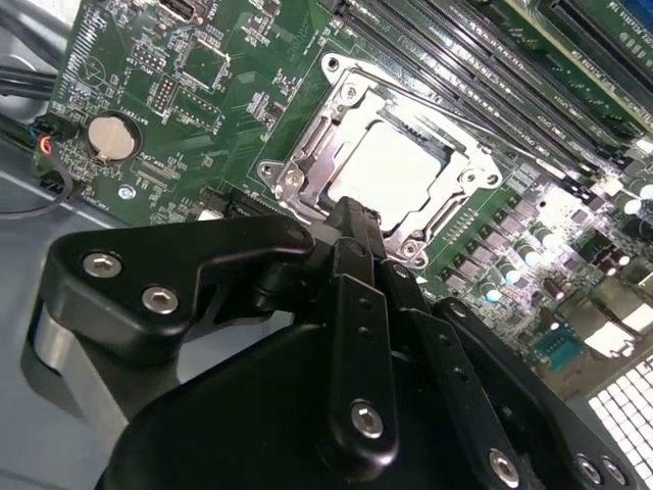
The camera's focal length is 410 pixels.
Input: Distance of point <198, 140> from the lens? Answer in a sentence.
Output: I'd estimate 187 mm.
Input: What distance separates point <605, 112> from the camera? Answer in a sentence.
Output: I'd estimate 172 mm.
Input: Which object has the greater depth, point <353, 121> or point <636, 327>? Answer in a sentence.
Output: I think point <636, 327>.
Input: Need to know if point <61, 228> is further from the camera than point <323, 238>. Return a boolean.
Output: true
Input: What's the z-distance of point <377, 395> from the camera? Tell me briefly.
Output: Roughly 68 mm.
